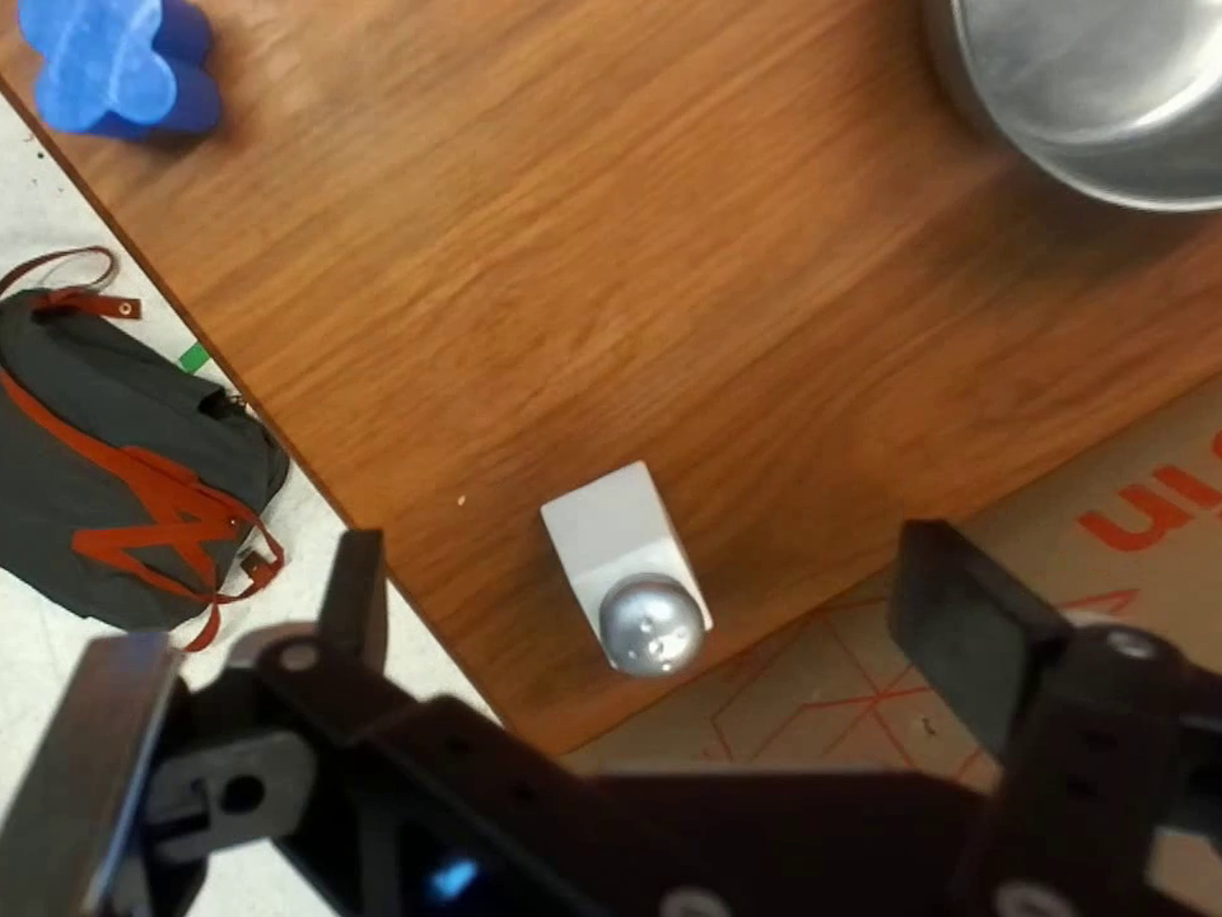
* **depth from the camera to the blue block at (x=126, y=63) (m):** 0.226
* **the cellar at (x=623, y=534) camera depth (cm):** 26.9
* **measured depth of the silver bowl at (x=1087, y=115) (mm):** 260
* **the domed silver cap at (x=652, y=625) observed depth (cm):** 23.9
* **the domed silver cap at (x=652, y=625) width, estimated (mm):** 27
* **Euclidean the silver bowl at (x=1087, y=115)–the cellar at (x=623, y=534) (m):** 0.174
